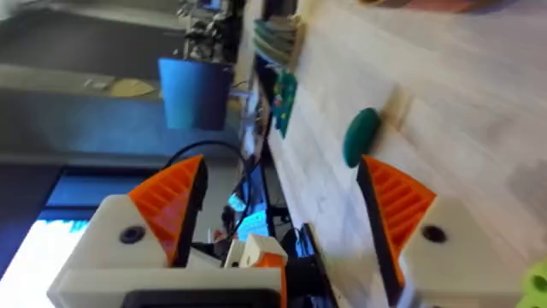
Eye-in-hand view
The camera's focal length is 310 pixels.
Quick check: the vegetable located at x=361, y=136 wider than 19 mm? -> Yes.
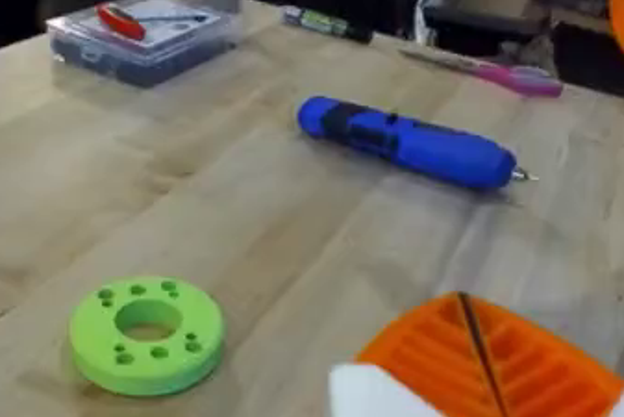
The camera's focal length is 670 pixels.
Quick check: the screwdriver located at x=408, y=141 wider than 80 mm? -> No.
